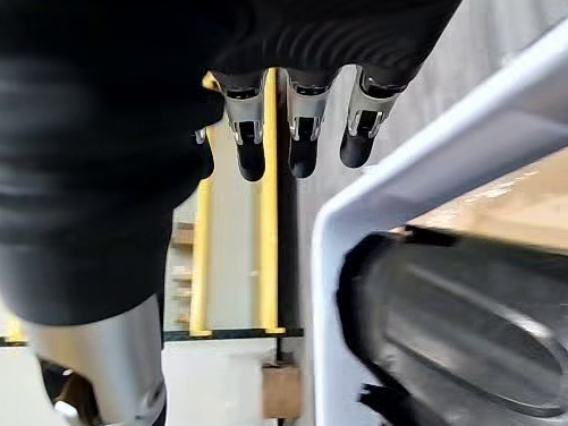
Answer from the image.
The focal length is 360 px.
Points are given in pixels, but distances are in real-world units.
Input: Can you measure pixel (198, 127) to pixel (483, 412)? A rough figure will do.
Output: 24 cm
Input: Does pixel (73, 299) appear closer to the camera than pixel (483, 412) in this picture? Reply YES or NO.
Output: YES
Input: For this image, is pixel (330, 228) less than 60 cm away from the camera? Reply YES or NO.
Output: YES
